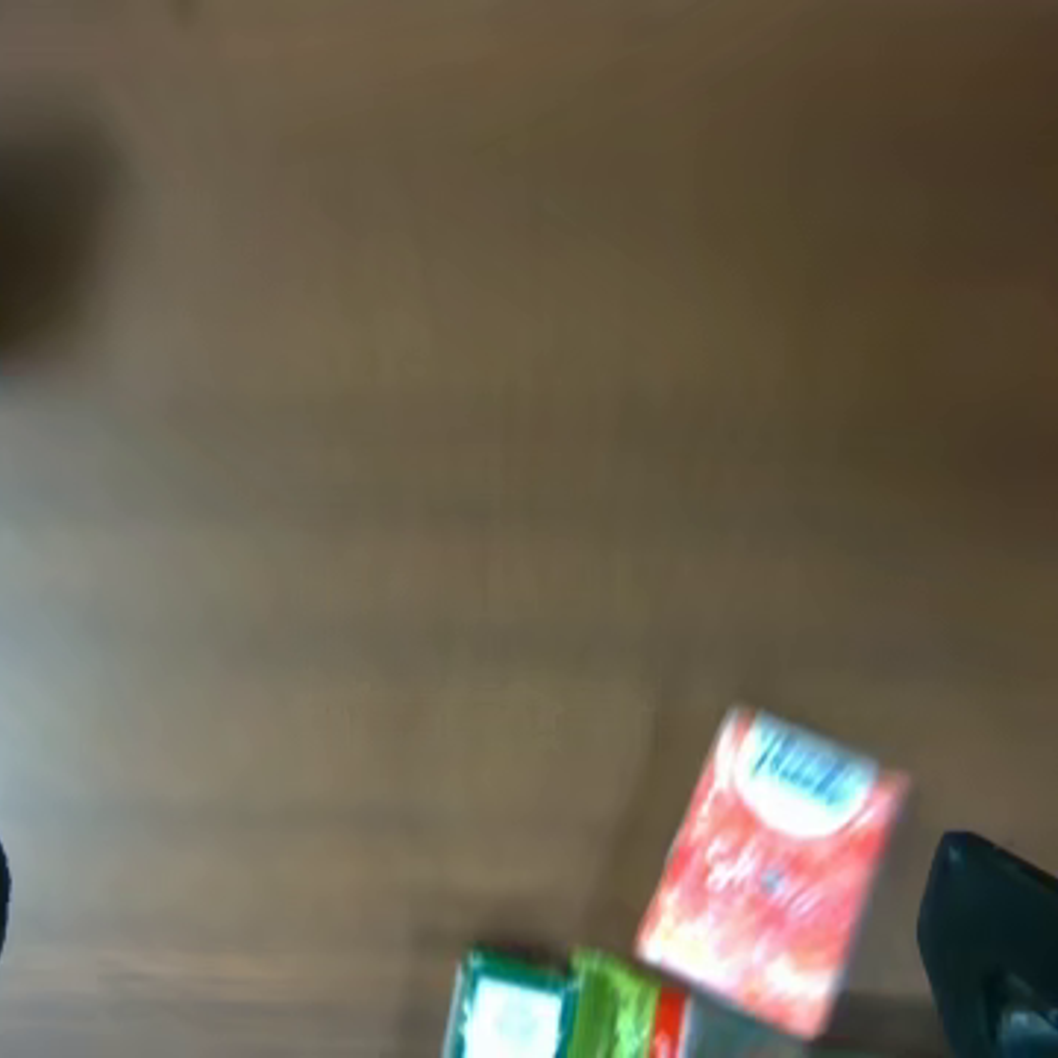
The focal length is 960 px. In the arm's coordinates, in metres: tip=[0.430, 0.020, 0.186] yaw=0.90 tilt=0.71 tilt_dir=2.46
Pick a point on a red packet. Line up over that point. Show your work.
Red packet: at (756, 909)
Spot straight below the gripper: (455, 824)
Offset right in the picture ≈ 0.082 m
Offset up in the picture ≈ -0.021 m
Picture right, in the arm's axes = (cos(yaw), sin(yaw)) = (cos(0.90), sin(0.90)) = (0.622, 0.783)
Picture up, in the arm's axes = (-sin(yaw), cos(yaw)) = (-0.783, 0.622)
Move = offset right × picture right + offset up × picture up = 0.082 × (0.622, 0.783) + (-0.021) × (-0.783, 0.622) = (0.067, 0.051) m
New position = tip + move = (0.430, 0.020) + (0.067, 0.051) = (0.497, 0.071) m
Length of the move = √(0.067² + 0.051²) = 0.084 m
Lined up already (within 0.02 m)? 0.084 ≥ 0.02, so no
